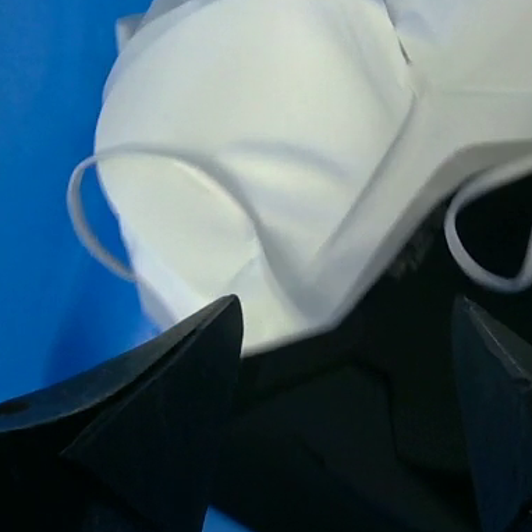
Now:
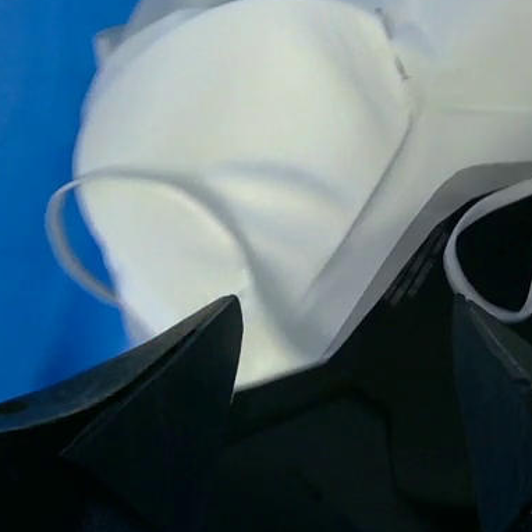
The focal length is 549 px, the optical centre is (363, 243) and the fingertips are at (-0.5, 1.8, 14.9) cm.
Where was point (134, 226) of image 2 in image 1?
[149, 200]
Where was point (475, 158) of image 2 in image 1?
[473, 137]
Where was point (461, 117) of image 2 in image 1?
[460, 98]
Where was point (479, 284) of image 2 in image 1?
[479, 256]
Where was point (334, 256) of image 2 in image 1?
[339, 230]
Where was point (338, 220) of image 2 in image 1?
[343, 196]
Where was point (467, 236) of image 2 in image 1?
[466, 212]
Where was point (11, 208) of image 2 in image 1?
[34, 181]
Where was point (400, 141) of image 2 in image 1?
[403, 121]
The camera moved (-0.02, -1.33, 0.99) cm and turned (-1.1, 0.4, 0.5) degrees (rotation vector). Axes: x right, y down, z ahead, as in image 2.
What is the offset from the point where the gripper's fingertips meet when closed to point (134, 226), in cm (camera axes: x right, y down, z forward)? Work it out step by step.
Same point in image 1: (149, 200)
Lens distortion: small
Corrected for the turn = (149, 200) rotated by (1.1, -0.4, -0.5) degrees = (144, 191)
Disparity in y = 191 - 226 = -35 px
Pixels from centre = 191 - 243 = -52 px
Depth = (focal length * move down - pixels from centre * move ahead) / disparity = (549 * (-1.33) - (-52) * 0.99) / (-35) = (-730.17 - (-51.48)) / (-35) = -678.69 / (-35) = 19.4 cm
Right of the camera = (x - centre x) * depth / focal length = (134 - 363) * 19.4 / 549 = -8.1 cm
Down from the camera = (y - centre y) * depth / focal length = (226 - 243) * 19.4 / 549 = -0.6 cm
Offset = (right, down, depth) - fingertips = (-8.1, -0.6, 19.4) - (-0.5, 1.8, 14.9) = (-7.6, -2.4, 4.5) cm
Would closing now pinch that exact spot? no
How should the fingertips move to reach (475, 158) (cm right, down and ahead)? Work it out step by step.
Same point in image 1: (473, 137)
Lens distortion: small
Corrected for the turn = (473, 137) rotated by (1.1, -0.4, -0.5) degrees = (468, 125)
Disparity in y = 125 - 158 = -33 px
Pixels from centre = 125 - 243 = -118 px
Depth = (focal length * move down - pixels from centre * move ahead) / disparity = (549 * (-1.33) - (-118) * 0.99) / (-33) = (-730.17 - (-116.82)) / (-33) = -613.35 / (-33) = 18.6 cm
Right of the camera = (x - centre x) * depth / focal length = (475 - 363) * 18.6 / 549 = 3.8 cm
Down from the camera = (y - centre y) * depth / focal length = (158 - 243) * 18.6 / 549 = -2.9 cm
Offset = (right, down, depth) - fingertips = (3.8, -2.9, 18.6) - (-0.5, 1.8, 14.9) = (4.3, -4.7, 3.7) cm
Would closing now pinch that exact spot? no
